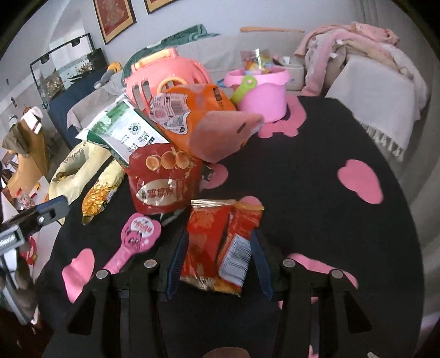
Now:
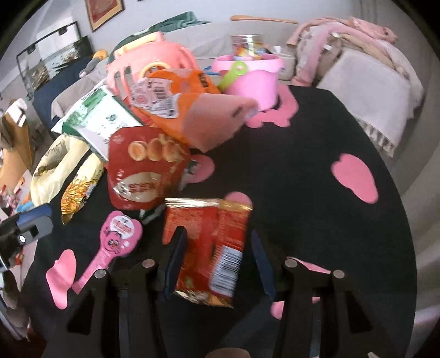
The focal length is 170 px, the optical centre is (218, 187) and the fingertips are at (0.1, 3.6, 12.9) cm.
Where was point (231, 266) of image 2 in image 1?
[242, 258]
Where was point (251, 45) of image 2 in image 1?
[259, 60]
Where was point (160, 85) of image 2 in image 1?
[177, 99]
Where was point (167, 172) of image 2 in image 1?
[182, 178]
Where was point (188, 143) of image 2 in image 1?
[197, 157]
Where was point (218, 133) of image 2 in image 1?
[224, 148]
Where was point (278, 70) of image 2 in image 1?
[287, 82]
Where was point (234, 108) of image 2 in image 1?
[239, 124]
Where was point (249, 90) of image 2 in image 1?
[259, 103]
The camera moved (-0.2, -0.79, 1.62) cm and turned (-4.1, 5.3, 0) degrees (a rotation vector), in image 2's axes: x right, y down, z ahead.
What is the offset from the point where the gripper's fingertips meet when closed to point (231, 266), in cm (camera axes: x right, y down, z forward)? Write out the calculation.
Same point in image 1: (242, 258)
Lens distortion: small
Corrected for the turn = (242, 258) rotated by (4.1, -5.3, 0) degrees = (226, 244)
Parallax in y = 244 - 266 = -22 px
Pixels from centre = 244 - 187 = 57 px
Depth = (focal length * move down - pixels from centre * move ahead) / parallax = (170 * (-0.79) - 57 * 1.62) / (-22) = (-134.3 - 92.34) / (-22) = -226.64 / (-22) = 10.3 cm
Right of the camera ≈ 0.8 cm
Down from the camera ≈ 5.2 cm
Offset = (right, down, depth) - fingertips = (0.8, 5.2, 10.3) - (0.1, 3.6, 12.9) = (0.7, 1.6, -2.6) cm
Between the fingers? maybe
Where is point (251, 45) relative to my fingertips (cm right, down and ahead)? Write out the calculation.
Same point in image 1: (259, 60)
Lens distortion: too large to triangulate
Estimated depth ≈ 19.0 cm
Right of the camera ≈ 5.1 cm
Down from the camera ≈ -21.8 cm
Offset = (right, down, depth) - fingertips = (5.1, -21.8, 19.0) - (0.1, 3.6, 12.9) = (5.0, -25.4, 6.1) cm
Between the fingers? no
